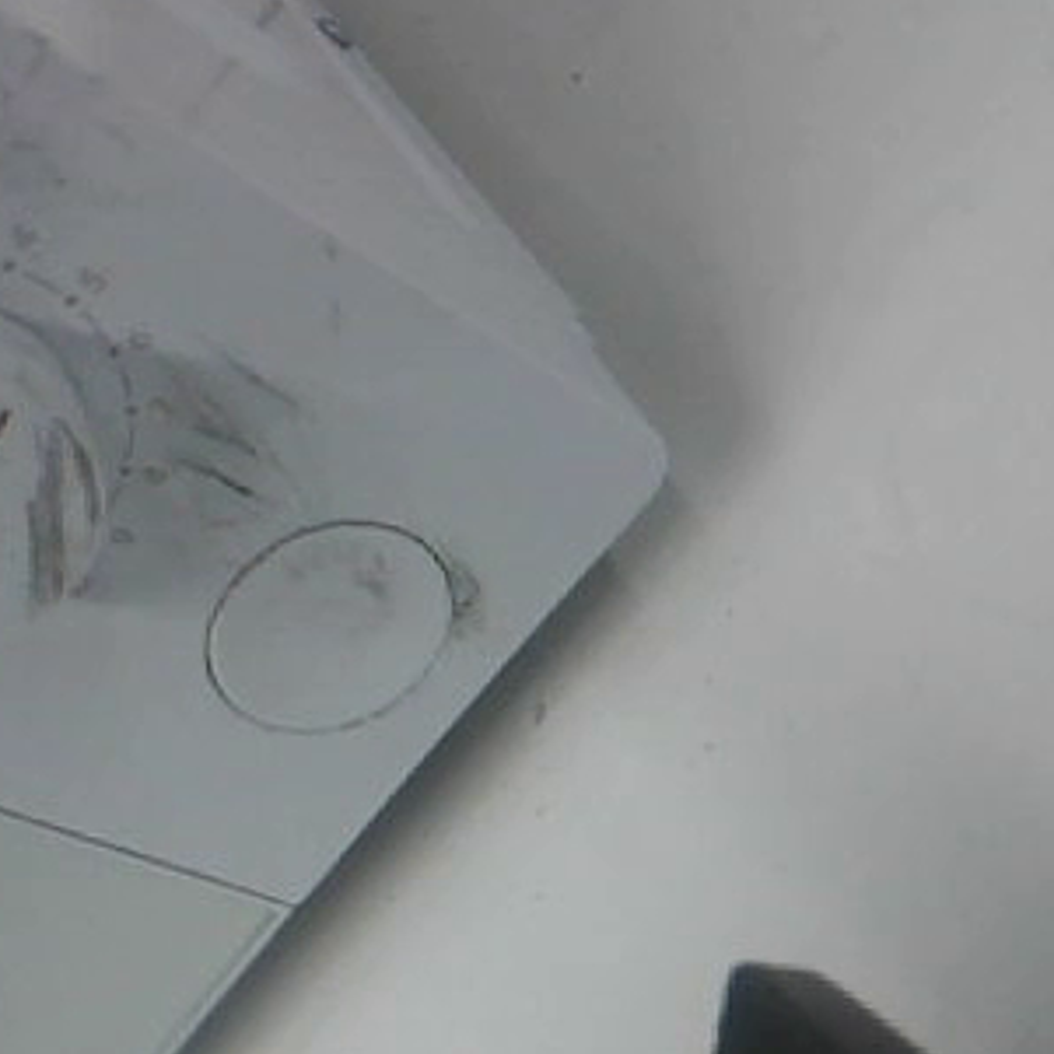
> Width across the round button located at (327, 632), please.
That'd be about 3.5 centimeters.
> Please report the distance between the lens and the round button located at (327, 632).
It's roughly 23.9 centimeters from the lens.
